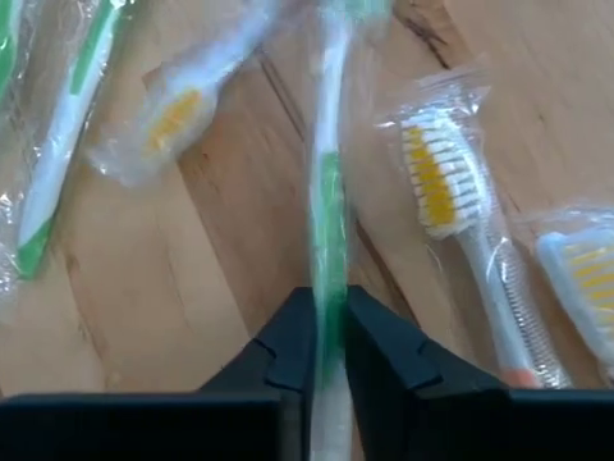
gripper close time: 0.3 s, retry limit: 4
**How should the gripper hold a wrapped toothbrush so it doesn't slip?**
Gently but firmly around the handle

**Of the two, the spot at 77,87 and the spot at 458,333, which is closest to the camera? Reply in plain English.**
The spot at 458,333 sits closer.

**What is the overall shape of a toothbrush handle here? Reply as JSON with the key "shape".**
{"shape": "long and thin"}

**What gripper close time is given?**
The gripper close time is 0.3 s.

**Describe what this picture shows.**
A black gripper is over a wooden surface where several toothbrushes in clear plastic wrappers are lying.

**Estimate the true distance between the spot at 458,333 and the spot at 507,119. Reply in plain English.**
Somewhere around 4.8 centimeters.

